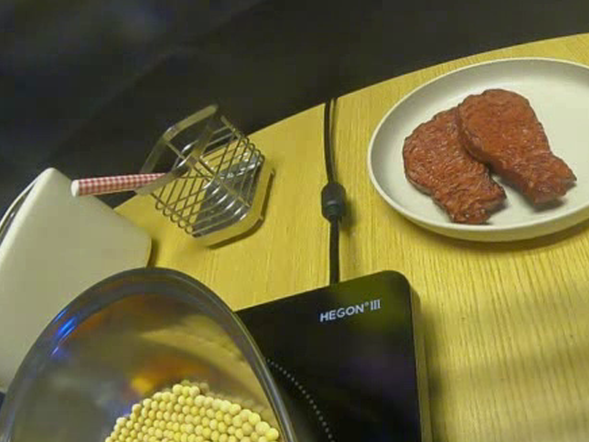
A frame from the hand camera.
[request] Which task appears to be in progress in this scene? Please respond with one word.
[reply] Cooking
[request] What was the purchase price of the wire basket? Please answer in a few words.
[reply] The photo cannot tell.
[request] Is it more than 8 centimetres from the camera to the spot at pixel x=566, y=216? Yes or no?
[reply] yes
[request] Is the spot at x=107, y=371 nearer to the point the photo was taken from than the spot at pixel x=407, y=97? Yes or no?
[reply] yes
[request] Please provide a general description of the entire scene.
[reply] A light wooden table holds a white plate with two reddish-brown pieces that look like steak, a black cooktop with a cord, and a metal wire basket with a red-and-white patterned handle resting across it. In the foreground, a transparent bowl-like container holds many small, round, pale yellow pieces, and a white object stands at the left. The background beyond the table is dark.
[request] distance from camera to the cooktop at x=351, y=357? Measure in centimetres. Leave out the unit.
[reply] 19.1
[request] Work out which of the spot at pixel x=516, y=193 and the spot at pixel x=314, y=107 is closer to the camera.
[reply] spot at pixel x=516, y=193
